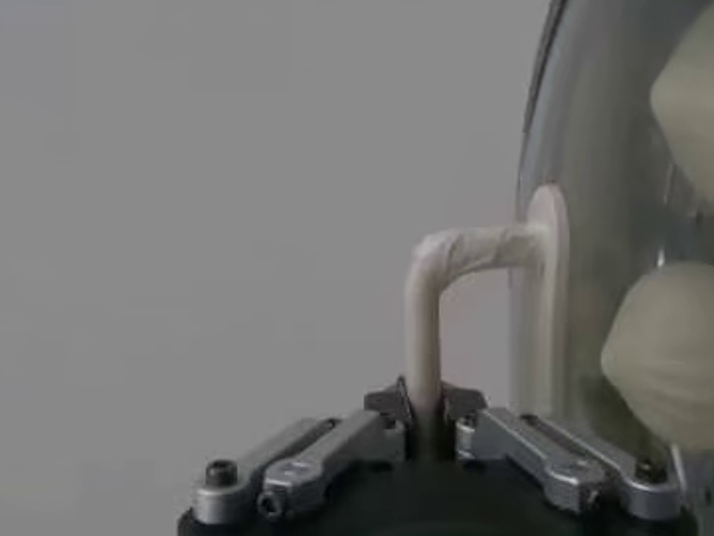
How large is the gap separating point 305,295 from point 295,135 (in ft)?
0.423

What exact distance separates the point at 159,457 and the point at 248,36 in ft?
1.130

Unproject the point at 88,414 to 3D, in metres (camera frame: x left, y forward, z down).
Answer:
(0.213, 0.526, 0.115)

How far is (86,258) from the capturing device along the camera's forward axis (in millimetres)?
521

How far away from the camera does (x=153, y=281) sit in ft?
1.720

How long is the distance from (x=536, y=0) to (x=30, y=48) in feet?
1.336

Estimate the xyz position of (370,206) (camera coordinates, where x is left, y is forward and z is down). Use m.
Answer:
(-0.012, 0.526, -0.050)

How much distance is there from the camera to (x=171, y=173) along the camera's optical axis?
20.53 inches

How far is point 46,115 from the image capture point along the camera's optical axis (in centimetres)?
51.6

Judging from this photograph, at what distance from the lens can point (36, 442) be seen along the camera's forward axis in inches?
20.69

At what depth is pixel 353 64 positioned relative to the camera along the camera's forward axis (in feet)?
1.711

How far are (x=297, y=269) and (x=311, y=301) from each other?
28mm

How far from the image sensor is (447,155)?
52.5cm

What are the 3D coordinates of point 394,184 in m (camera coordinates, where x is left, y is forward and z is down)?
(-0.031, 0.526, -0.067)

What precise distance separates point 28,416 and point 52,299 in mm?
94

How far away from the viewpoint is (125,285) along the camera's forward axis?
1.717ft

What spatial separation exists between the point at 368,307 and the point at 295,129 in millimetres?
155

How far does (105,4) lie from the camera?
0.517 meters
